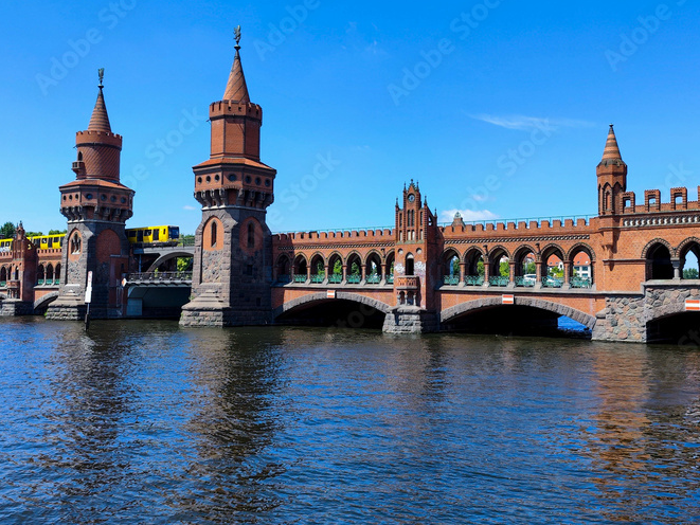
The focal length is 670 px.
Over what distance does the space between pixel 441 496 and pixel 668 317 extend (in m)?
33.9

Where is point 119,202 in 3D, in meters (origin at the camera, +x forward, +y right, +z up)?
(74.10, -25.18, 6.54)

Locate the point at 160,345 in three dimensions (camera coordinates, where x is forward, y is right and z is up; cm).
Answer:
(4360, -1216, -534)

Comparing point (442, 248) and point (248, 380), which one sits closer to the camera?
point (248, 380)

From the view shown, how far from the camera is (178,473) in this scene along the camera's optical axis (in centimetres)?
1478

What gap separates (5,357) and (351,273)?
3130cm

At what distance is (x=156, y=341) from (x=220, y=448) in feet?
103

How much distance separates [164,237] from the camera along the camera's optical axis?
74.1 m

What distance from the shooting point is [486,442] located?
1691 centimetres

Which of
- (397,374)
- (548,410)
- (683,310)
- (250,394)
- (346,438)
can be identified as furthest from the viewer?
(683,310)

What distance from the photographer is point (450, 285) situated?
5166cm

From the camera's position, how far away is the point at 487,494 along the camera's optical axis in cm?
1289

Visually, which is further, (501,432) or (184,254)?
(184,254)

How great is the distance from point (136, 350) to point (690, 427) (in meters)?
31.5

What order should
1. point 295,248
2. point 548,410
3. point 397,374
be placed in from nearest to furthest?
point 548,410, point 397,374, point 295,248

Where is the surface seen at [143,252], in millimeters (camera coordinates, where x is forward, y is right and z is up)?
(75196, -22863, 1118)

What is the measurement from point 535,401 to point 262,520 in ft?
43.0

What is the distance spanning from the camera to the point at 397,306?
52216 millimetres

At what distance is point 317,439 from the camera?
17630 millimetres

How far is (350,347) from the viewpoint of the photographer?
42.2 m

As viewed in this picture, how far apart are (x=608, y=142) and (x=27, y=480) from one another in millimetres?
40260

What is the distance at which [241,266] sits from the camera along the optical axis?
61.8 m

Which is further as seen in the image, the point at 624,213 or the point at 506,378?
the point at 624,213
